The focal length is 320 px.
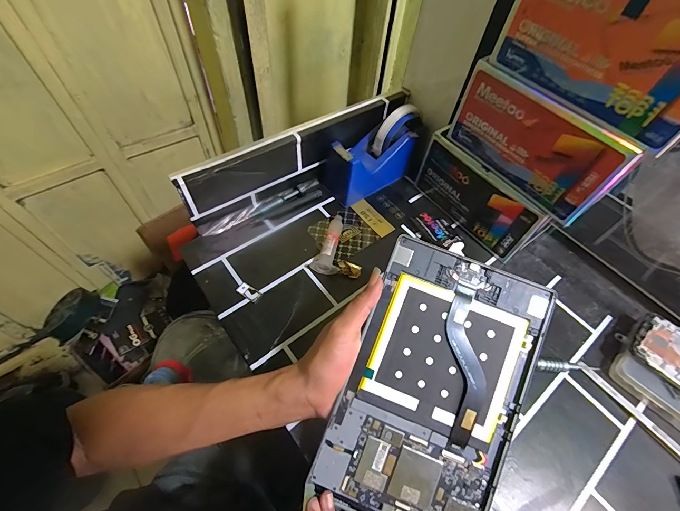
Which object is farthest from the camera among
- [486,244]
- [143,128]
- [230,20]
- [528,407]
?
[143,128]

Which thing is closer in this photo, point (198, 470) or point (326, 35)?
point (198, 470)

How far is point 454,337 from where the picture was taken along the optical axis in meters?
0.285

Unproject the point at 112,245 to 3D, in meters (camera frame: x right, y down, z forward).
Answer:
(-0.711, -0.030, 1.005)

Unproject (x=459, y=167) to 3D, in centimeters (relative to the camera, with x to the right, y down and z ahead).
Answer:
(15.3, -11.2, 41.1)

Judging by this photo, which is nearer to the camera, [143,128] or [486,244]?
[486,244]

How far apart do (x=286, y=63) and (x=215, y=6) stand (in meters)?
0.196

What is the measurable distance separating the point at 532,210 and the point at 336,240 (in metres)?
0.231

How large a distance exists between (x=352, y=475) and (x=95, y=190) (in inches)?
37.55

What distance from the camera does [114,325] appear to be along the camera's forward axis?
3.180 ft

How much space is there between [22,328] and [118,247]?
1.190ft

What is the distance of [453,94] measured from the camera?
1.498 ft

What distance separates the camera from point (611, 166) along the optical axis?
0.287m

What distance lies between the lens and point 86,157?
30.95 inches

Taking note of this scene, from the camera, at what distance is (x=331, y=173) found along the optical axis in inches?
18.73

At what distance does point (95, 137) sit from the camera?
77.7 cm

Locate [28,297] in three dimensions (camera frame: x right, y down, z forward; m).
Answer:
(-0.906, 0.123, 0.935)

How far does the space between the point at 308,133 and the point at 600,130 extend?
1.007ft

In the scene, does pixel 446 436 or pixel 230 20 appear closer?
pixel 446 436

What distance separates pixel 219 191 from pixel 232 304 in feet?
0.467

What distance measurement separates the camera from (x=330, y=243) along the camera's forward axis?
15.99 inches

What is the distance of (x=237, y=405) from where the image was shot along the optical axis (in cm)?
28.7

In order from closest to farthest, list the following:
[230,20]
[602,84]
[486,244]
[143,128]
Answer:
[602,84]
[486,244]
[230,20]
[143,128]
